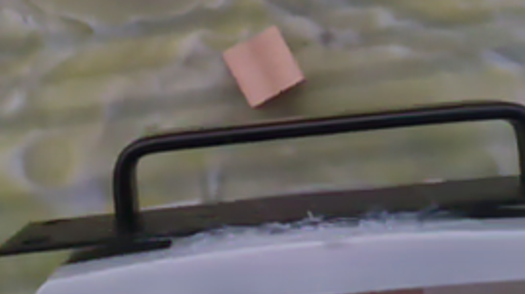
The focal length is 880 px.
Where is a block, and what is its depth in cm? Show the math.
Position in the image: (261, 61)
Endpoints: (249, 40), (278, 93)
Size in the image = √((278 − 249)² + (93 − 40)²) = 60 px
Physical size ≈ 2.9 cm
Distance = focal length × physical size ÷ size in the image = 880 × 2.9 ÷ 60 = 42.5 cm
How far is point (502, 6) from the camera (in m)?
0.448
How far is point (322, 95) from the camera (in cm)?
44.9
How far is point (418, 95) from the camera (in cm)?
44.9
